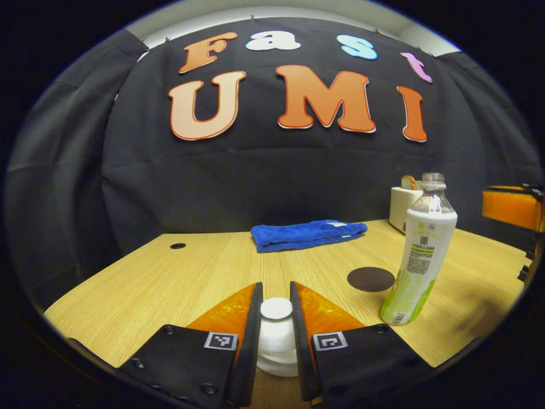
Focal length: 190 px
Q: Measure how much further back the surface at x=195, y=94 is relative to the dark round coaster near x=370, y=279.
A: I'd say 25.9 cm.
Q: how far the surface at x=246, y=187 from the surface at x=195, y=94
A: About 50.1 cm apart.
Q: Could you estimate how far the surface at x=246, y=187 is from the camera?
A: Roughly 65.8 cm from the viewpoint.
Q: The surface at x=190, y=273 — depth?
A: Around 38.2 cm.
